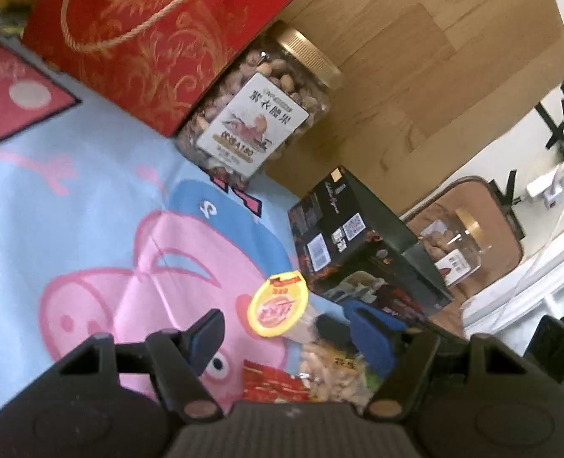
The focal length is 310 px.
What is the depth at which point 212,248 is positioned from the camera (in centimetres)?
21.6

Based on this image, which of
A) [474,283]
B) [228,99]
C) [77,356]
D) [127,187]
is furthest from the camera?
[474,283]

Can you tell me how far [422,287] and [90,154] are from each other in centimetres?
32.1

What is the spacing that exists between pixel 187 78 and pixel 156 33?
48 mm

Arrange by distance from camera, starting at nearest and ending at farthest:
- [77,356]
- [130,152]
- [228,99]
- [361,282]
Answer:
1. [77,356]
2. [130,152]
3. [228,99]
4. [361,282]

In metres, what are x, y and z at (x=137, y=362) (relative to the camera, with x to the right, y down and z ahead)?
(-0.046, 0.041, 0.084)

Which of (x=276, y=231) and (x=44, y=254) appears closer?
(x=44, y=254)

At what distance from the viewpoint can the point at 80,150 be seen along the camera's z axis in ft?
0.57

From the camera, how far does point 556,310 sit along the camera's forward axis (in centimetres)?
49.0

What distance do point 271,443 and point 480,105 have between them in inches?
19.12

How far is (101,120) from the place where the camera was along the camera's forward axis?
20.5cm

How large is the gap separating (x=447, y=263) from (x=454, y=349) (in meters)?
0.39

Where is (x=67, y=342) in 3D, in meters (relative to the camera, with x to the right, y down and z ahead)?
(-0.092, 0.047, 0.105)

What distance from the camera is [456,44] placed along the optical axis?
1.021 feet

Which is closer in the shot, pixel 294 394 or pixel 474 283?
pixel 294 394

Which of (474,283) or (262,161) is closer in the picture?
(262,161)

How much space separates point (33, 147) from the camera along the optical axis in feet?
0.47

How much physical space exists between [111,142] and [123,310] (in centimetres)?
13.0

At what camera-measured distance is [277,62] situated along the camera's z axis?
8.96 inches

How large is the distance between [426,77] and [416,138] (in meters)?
0.09

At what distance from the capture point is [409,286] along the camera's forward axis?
29.2 cm

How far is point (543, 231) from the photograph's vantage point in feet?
1.78

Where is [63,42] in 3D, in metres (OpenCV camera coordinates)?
(-0.183, -0.157, 0.178)
